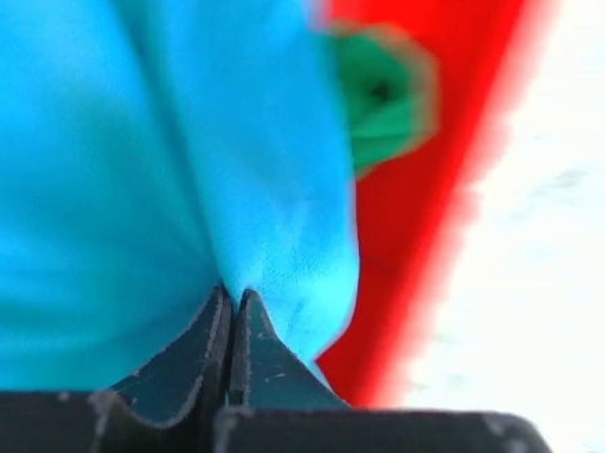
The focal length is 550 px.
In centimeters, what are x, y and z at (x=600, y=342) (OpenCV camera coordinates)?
(22.7, 8.9, 43.0)

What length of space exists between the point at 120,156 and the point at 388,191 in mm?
133

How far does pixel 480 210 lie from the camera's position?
368 millimetres

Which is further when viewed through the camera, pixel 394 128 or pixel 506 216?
pixel 506 216

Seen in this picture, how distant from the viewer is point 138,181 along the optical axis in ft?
0.618

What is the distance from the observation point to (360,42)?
272mm

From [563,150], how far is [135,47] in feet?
1.043

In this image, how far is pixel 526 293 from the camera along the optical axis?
39.3 centimetres

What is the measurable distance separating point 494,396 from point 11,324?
0.325 metres

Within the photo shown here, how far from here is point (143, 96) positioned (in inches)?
7.41

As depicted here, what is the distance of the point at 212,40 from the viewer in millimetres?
191

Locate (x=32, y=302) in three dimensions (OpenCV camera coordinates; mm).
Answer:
(-96, 27, 186)

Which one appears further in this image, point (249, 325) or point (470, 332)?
point (470, 332)

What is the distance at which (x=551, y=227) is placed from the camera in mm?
397

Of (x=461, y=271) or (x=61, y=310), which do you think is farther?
(x=461, y=271)

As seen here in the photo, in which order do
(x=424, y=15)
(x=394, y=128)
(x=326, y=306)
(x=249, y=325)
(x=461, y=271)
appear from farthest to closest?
(x=461, y=271) > (x=424, y=15) > (x=394, y=128) > (x=326, y=306) > (x=249, y=325)

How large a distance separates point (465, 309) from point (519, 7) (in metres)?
0.195

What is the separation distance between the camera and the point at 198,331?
0.108 meters

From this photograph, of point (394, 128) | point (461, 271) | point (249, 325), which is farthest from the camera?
point (461, 271)

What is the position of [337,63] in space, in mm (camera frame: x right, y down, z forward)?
(16, -79, 267)

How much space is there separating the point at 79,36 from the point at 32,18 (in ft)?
0.057

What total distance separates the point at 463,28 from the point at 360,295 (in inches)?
5.39

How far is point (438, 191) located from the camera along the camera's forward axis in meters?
0.250
